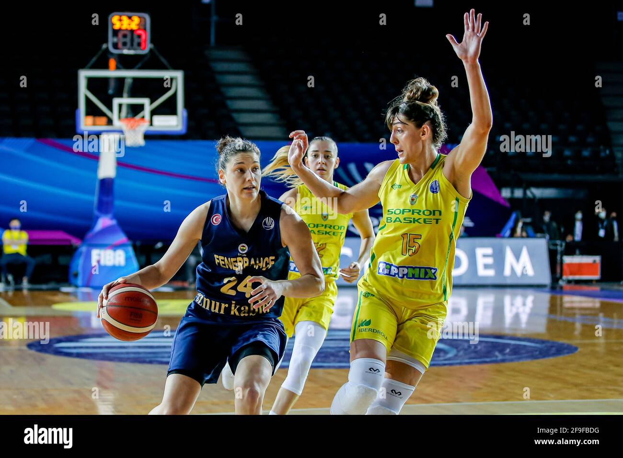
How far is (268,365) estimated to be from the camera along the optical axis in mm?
3764

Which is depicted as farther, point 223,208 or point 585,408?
point 585,408

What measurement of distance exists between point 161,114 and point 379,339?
13574 mm

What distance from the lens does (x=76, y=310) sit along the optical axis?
12031mm

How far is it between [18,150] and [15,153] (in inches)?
3.2

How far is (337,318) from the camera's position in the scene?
11.3 m

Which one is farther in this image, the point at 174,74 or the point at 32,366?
the point at 174,74

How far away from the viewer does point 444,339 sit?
966 cm

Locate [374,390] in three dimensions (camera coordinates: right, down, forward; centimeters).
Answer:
(30, 77, 379)

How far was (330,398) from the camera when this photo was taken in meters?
6.00

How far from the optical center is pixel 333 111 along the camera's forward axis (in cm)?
1988

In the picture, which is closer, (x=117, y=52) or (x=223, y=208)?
(x=223, y=208)

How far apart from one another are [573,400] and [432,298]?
2529mm

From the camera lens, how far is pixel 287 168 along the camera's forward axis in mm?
5543

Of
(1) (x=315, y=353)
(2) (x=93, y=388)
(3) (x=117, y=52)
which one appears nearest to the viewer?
(1) (x=315, y=353)

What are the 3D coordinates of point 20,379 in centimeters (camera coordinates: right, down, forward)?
(-245, 127, 671)

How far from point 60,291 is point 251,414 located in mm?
12685

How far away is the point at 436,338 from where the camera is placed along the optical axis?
404cm

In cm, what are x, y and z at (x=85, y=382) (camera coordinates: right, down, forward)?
(-188, 127, 661)

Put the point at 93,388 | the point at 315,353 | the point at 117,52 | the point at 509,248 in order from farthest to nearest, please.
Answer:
the point at 509,248
the point at 117,52
the point at 93,388
the point at 315,353

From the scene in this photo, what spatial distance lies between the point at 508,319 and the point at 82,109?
355 inches

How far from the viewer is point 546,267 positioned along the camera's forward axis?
16562mm

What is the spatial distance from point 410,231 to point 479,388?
9.35 ft
